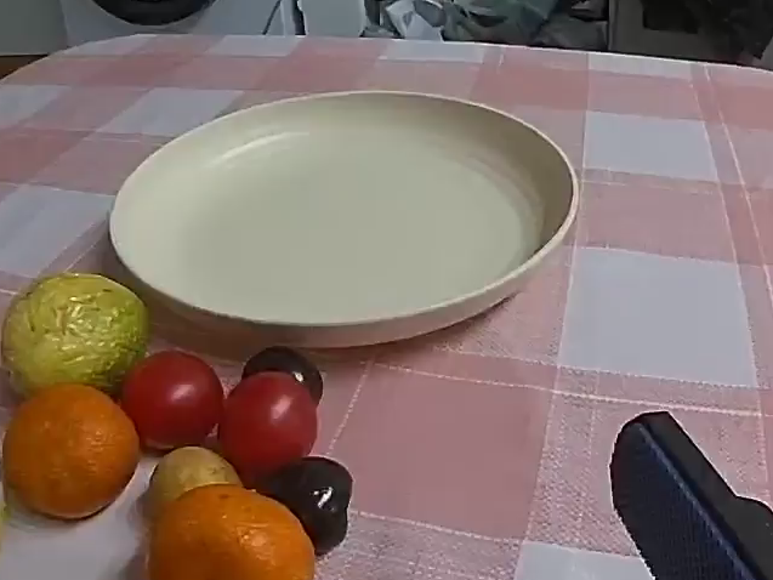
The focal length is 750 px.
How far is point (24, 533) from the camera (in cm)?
19.6
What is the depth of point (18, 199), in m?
0.384
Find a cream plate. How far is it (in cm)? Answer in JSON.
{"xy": [320, 221], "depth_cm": 33.4}
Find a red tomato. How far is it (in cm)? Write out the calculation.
Position in the image: (172, 396)
Opposite edges: (133, 423), (217, 375)
Apparent span = sqrt((217 - 133)**2 + (423 - 375)**2) = 97 px
Physical span ~ 2.9 cm
Depth = focal length * physical span / apparent span = 750 * 2.9 / 97 = 22.4 cm
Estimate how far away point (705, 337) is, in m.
0.246
